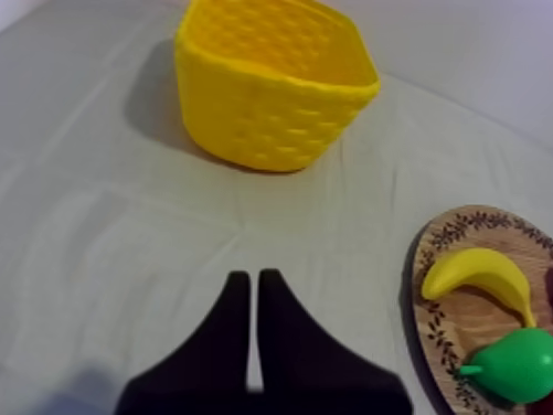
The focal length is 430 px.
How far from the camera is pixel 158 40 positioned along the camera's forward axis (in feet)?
1.964

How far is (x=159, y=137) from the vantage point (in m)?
0.444

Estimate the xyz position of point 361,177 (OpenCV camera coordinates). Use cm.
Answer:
(9.8, -3.5, 48.6)

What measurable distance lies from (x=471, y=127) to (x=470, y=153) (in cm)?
9.5

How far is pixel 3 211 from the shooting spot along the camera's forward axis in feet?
1.067

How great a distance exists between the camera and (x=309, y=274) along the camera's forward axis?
368 mm

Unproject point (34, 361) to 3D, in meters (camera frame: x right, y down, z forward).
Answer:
(-0.166, 0.107, 0.247)

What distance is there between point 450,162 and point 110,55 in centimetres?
49.5

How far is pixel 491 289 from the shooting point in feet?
1.286

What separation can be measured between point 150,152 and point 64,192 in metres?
0.102

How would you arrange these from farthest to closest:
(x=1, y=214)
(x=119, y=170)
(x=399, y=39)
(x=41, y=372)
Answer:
1. (x=399, y=39)
2. (x=119, y=170)
3. (x=1, y=214)
4. (x=41, y=372)

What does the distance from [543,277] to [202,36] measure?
498 millimetres

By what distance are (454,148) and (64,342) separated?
56.4 cm

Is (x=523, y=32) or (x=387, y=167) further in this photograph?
(x=523, y=32)

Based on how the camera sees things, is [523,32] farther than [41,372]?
Yes

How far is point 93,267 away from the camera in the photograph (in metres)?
0.315

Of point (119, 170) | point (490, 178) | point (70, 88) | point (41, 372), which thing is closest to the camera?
point (41, 372)

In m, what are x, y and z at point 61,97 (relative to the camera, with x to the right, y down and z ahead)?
(-0.251, -0.131, 0.445)

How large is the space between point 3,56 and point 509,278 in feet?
2.198

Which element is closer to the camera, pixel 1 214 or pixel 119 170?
pixel 1 214

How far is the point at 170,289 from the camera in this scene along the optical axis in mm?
322

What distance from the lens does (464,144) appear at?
0.615 m

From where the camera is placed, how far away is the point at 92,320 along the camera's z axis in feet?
0.931
